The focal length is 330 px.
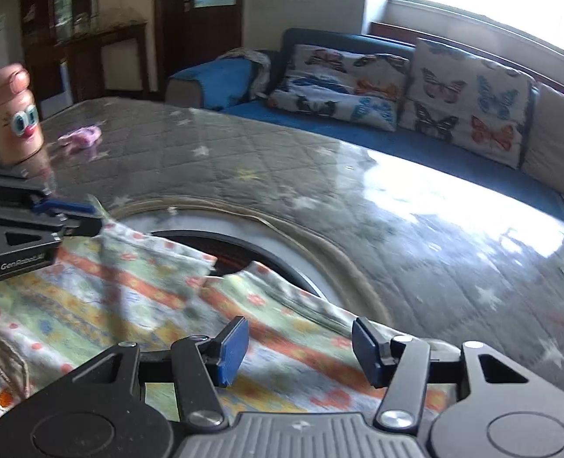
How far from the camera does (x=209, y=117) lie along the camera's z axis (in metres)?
0.471

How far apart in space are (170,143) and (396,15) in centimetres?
216.5

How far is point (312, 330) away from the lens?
0.632 feet

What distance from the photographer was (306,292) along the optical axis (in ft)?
0.711

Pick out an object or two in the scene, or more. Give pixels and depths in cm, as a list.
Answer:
- garment [148,292]: 21.0 cm

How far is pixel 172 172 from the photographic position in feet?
1.113

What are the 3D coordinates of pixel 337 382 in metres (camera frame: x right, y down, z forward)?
(0.030, 0.085, 0.164)

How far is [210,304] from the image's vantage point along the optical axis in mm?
204

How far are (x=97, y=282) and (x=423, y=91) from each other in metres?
1.527

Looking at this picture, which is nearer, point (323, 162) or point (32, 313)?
point (32, 313)

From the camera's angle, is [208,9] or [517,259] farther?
[208,9]

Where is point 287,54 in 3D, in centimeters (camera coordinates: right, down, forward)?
(1.7, -96.3, 161.2)

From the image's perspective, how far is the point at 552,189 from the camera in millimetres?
1105

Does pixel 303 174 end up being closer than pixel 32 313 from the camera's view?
No

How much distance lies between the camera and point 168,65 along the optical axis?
234.6 cm

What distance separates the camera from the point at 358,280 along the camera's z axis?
228 mm

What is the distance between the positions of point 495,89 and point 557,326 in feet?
4.611

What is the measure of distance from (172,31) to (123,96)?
2.620 ft
